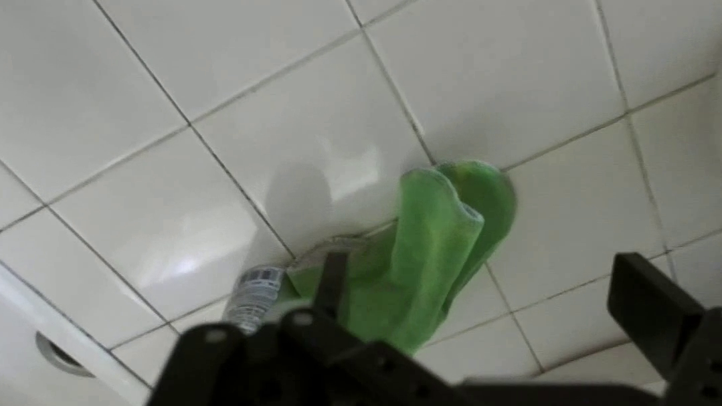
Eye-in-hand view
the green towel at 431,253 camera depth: 0.251 meters
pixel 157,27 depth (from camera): 0.260 meters
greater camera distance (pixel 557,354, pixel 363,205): pixel 557,354
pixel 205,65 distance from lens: 0.269 meters
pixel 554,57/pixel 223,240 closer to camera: pixel 554,57
